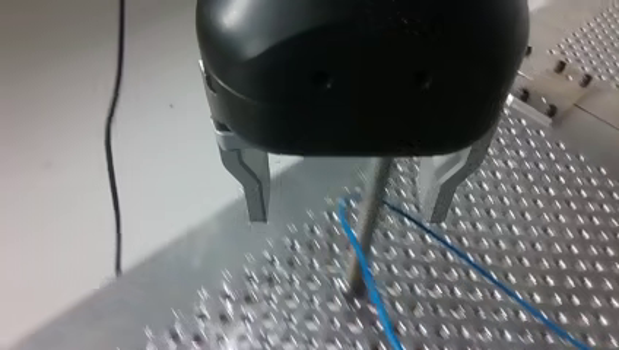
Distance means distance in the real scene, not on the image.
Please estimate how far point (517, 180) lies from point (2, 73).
498 millimetres
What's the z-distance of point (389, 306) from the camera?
302 millimetres
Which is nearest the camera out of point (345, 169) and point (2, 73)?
Point (345, 169)
